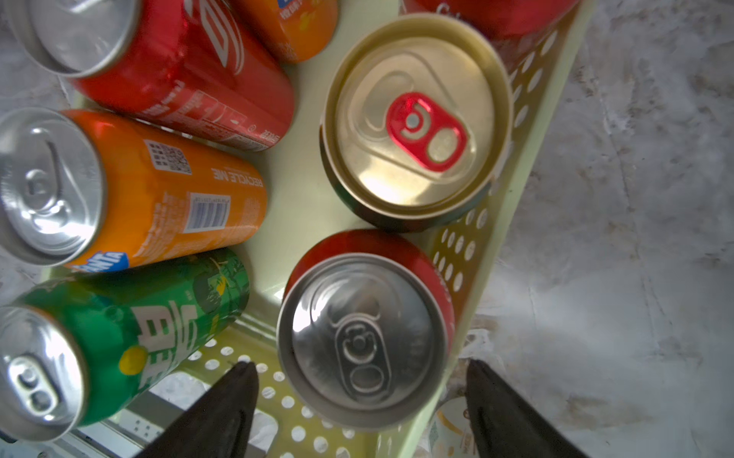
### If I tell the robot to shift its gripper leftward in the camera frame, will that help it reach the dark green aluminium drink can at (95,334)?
yes

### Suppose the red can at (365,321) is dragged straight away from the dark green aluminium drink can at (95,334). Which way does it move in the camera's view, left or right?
right

